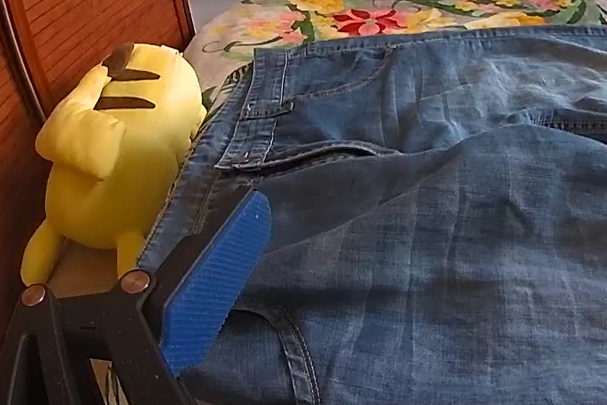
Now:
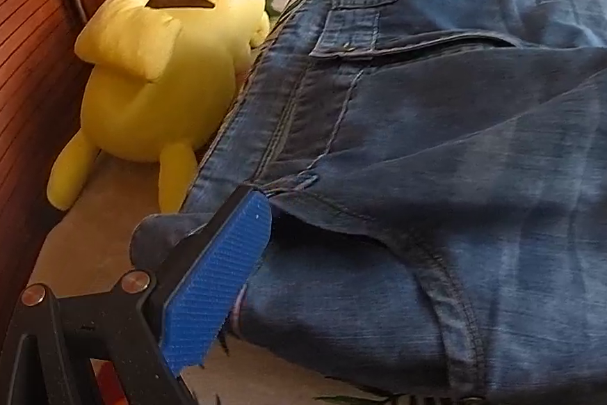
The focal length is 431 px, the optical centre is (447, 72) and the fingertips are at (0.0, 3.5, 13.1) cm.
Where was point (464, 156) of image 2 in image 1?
[307, 253]
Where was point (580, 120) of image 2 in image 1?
[400, 221]
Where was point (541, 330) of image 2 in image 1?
[369, 382]
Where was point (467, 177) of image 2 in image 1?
[309, 269]
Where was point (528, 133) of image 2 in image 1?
[356, 234]
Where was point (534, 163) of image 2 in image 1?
[362, 257]
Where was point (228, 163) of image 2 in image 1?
[158, 256]
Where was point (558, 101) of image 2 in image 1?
[388, 205]
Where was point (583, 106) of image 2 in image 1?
[404, 210]
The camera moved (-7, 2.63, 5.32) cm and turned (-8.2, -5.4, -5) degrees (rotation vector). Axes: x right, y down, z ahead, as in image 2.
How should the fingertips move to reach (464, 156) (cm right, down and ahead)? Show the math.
In image 1: (307, 253)
Lens distortion: too large to triangulate
Estimated depth ≈ 18.0 cm
Right of the camera = (x - centre x) · depth / focal length = (464 - 447) · 18.0 / 431 = 0.7 cm
Down from the camera = (y - centre y) · depth / focal length = (156 - 72) · 18.0 / 431 = 3.5 cm
From the fingertips = (right, down, depth) - fingertips = (0.7, 3.5, 18.0) - (0.0, 3.5, 13.1) = (0.7, 0.0, 4.9) cm
Would the fingertips close on that exact spot? no
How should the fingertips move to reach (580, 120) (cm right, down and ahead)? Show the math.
In image 1: (400, 221)
Lens distortion: small
With the camera's turn undone = (400, 221) rotated by (8.2, 5.4, 5) degrees = (432, 151)
Disparity in x = 432 - 580 = -148 px
Pixels from centre = 432 - 447 = -15 px
Depth = (focal length · move right - pixels from centre · move ahead) / disparity = (431 · (-7) - (-15) · 5.32) / (-148) = (-3017 - (-79.8)) / (-148) = -2937.2 / (-148) = 19.8 cm
Right of the camera ≈ 6.4 cm
Down from the camera ≈ 2.3 cm
From the fingertips = (right, down, depth) - fingertips = (6.4, 2.3, 19.8) - (0.0, 3.5, 13.1) = (6.4, -1.2, 6.7) cm
Would the fingertips close on that exact spot? no
